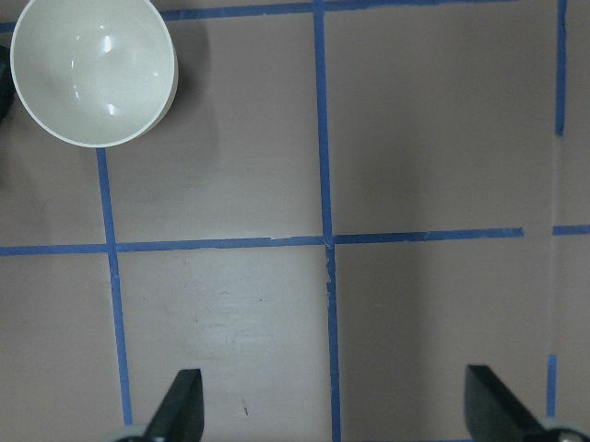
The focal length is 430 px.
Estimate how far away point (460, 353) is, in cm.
47.7
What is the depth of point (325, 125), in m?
0.452
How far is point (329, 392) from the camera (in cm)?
48.9
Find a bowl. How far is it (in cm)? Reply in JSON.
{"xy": [95, 64], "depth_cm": 45.0}
